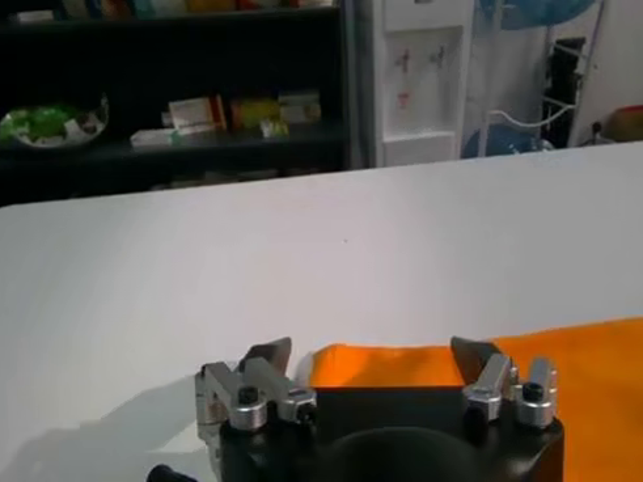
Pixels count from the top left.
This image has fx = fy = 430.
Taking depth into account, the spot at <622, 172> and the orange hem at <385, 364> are 325 mm apart.
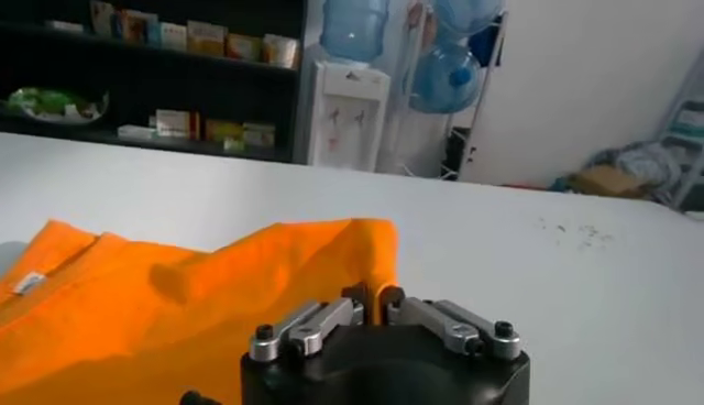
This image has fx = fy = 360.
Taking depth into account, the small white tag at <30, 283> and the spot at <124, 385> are 101 mm apart.
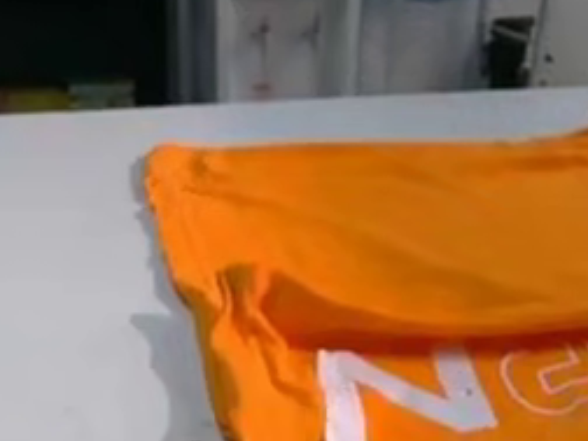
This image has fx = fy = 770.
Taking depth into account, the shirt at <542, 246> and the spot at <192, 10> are 1352 mm apart.
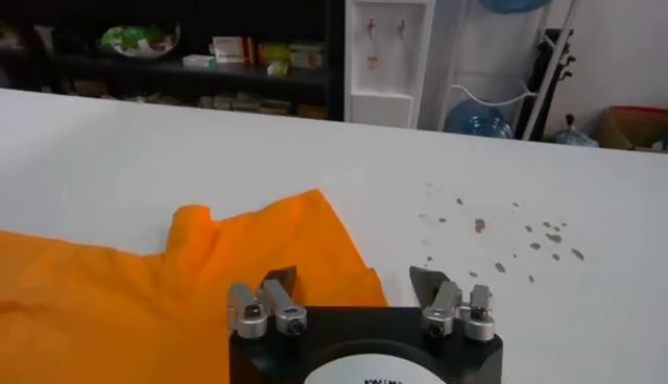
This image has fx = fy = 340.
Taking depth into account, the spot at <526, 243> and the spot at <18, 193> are 439 mm apart.
